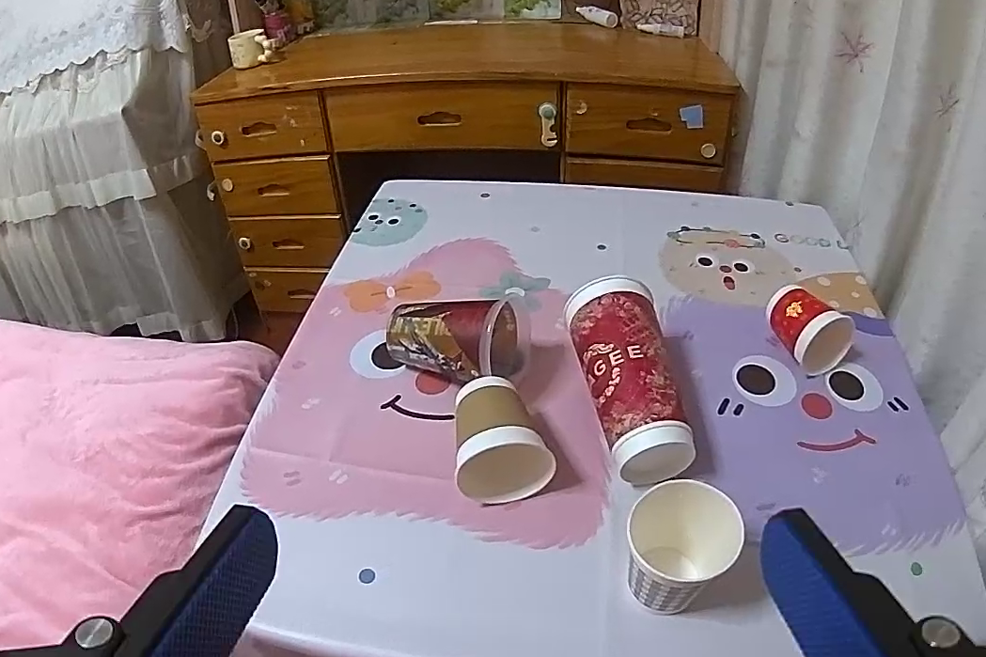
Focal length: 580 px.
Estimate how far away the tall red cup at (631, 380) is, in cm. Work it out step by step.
Physical size ≈ 7.3 cm
Edge pixels: (591, 394), (671, 368)
Size in pixels = √((671 − 591)² + (394 − 368)²) = 84 px
Distance from the camera = focal length × physical size / size in pixels = 580 × 7.3 / 84 = 50.4 cm
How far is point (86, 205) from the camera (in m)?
1.26
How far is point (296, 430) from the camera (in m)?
0.53
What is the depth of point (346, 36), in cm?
150.7
